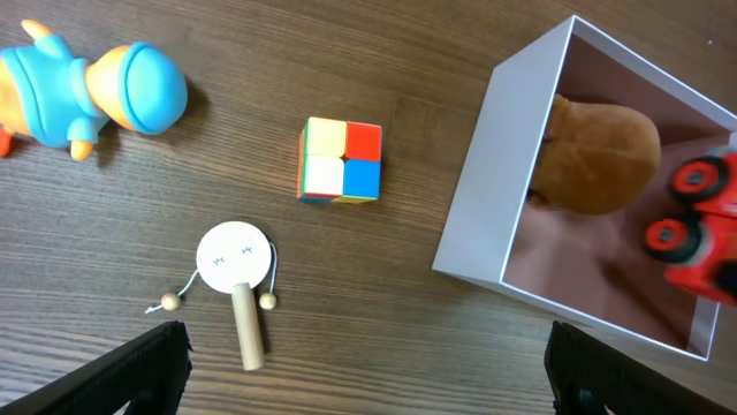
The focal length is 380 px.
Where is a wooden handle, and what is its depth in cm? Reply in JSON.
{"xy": [248, 327], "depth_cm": 25.5}
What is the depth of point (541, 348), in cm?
34.0
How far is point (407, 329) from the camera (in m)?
0.304
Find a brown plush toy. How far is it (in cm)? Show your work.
Location: (599, 156)
Edges: (587, 214), (608, 104)
Size in the image = √((608 - 587)² + (214 - 104)²) = 112 px
Real size ≈ 8.5 cm
Distance from the camera = focal length · real size / size in the image = 380 · 8.5 / 112 = 28.8 cm
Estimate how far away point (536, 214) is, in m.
0.343
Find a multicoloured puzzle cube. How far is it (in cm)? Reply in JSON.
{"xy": [342, 159], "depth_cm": 24.5}
